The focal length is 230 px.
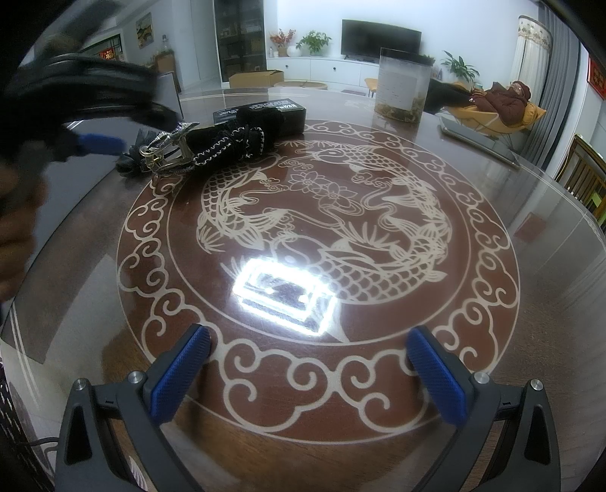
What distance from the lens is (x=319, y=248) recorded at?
15.0 cm

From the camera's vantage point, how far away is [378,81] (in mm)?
282

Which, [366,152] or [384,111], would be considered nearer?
[366,152]

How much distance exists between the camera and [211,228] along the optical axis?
162 mm

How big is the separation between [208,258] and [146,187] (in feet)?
0.479

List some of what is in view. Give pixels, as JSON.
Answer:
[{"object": "tabletop", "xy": [530, 302]}]

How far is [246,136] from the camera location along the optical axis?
7.46 inches

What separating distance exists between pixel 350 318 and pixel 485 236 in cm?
14.7

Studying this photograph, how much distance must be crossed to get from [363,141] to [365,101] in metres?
0.204

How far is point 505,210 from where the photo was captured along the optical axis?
0.601 feet

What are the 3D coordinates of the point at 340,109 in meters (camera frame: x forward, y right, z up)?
(0.321, 0.054, 0.244)

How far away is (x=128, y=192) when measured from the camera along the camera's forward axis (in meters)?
0.201

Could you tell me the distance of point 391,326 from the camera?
11.9cm

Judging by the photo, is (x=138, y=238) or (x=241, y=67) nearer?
(x=138, y=238)

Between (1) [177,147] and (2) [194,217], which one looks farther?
(1) [177,147]

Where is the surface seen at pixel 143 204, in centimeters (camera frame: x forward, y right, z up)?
(18.4, -16.0, 5.4)

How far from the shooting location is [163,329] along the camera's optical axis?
115 mm

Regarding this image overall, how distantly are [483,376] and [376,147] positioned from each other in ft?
0.816
